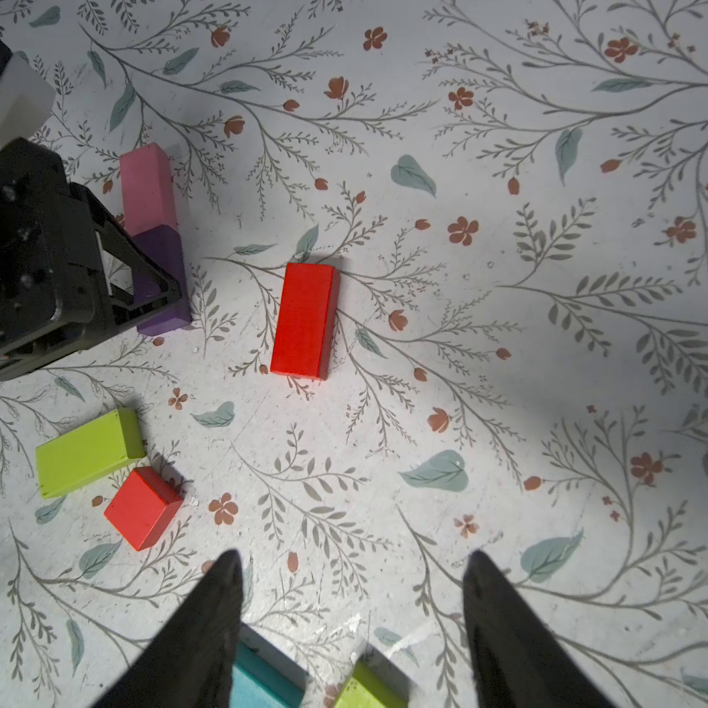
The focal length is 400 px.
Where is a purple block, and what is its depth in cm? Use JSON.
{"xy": [159, 242], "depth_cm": 25.0}
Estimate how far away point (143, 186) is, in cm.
26.1
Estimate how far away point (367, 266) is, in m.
0.24
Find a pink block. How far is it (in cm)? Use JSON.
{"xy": [147, 178], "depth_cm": 26.2}
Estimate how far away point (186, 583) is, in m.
0.22
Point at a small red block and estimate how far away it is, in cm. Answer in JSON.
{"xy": [140, 512], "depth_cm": 21.9}
